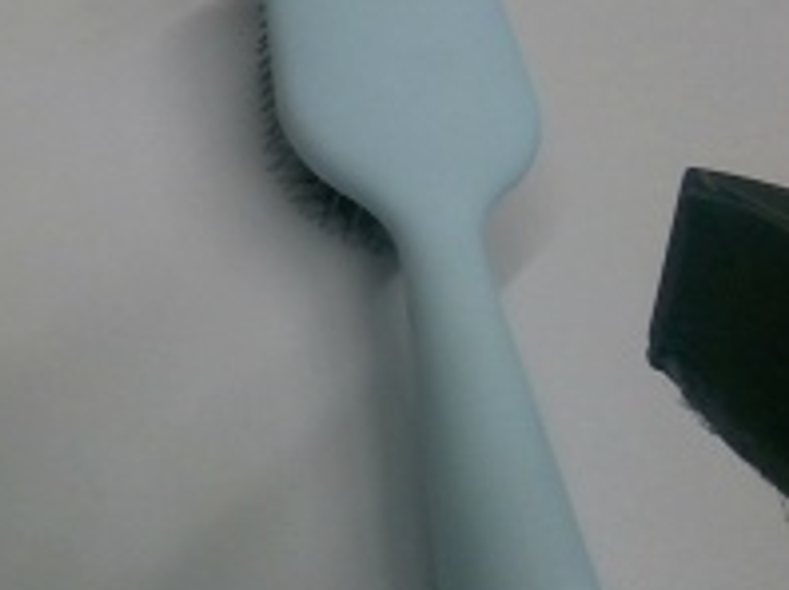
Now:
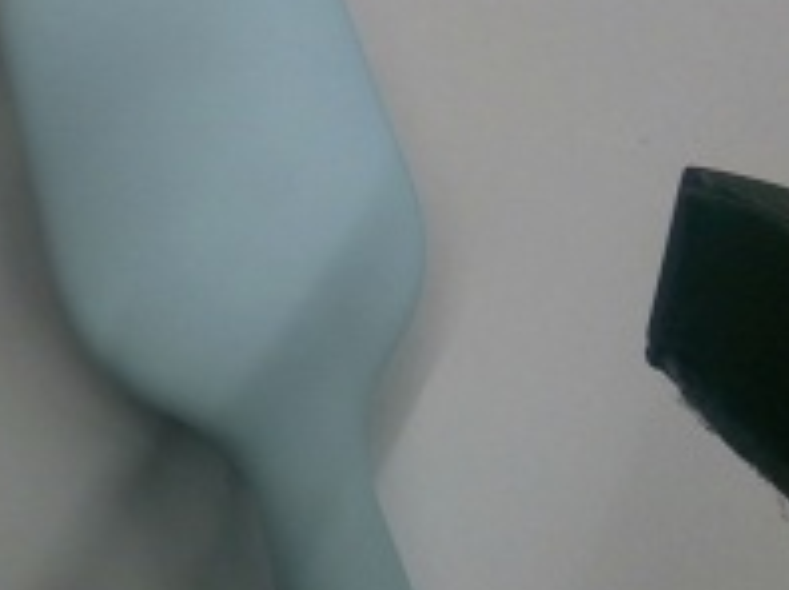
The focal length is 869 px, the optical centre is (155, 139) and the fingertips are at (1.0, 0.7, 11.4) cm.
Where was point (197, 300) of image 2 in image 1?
[375, 117]
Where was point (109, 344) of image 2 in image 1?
[310, 133]
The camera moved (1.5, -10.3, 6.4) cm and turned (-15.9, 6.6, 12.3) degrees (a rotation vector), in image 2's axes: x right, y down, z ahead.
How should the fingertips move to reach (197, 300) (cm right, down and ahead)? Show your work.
In image 1: (375, 117)
Lens distortion: small
With the camera's turn undone = (375, 117) rotated by (15.9, -6.6, -12.3) degrees = (244, -166)
Shift in y = -166 − 300 = -466 px
Pixels from centre = -166 − 139 = -305 px
Depth = (focal length × move down − pixels from centre × move ahead) / shift = (869 × (-10.3) − (-305) × 6.4) / (-466) = (-8950.7 − (-1952)) / (-466) = -6998.7 / (-466) = 15.0 cm
Right of the camera = (x − centre x) × depth / focal length = (197 − 155) × 15.0 / 869 = 0.7 cm
Down from the camera = (y − centre y) × depth / focal length = (300 − 139) × 15.0 / 869 = 2.8 cm
Offset = (right, down, depth) − fingertips = (0.7, 2.8, 15.0) − (1.0, 0.7, 11.4) = (-0.3, 2.1, 3.6) cm
If I closed now, would that point be between the fingertips? no
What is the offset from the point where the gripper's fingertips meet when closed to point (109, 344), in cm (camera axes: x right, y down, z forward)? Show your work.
In image 1: (310, 133)
Lens distortion: small
With the camera's turn undone = (310, 133) rotated by (15.9, -6.6, -12.3) degrees = (182, -135)
Shift in y = -135 − 344 = -479 px
Pixels from centre = -135 − 139 = -274 px
Depth = (focal length × move down − pixels from centre × move ahead) / shift = (869 × (-10.3) − (-274) × 6.4) / (-479) = (-8950.7 − (-1753.6)) / (-479) = -7197.1 / (-479) = 15.0 cm
Right of the camera = (x − centre x) × depth / focal length = (109 − 155) × 15.0 / 869 = -0.8 cm
Down from the camera = (y − centre y) × depth / focal length = (344 − 139) × 15.0 / 869 = 3.5 cm
Offset = (right, down, depth) − fingertips = (-0.8, 3.5, 15.0) − (1.0, 0.7, 11.4) = (-1.8, 2.8, 3.6) cm
If I closed now, would that point be between the fingertips? no
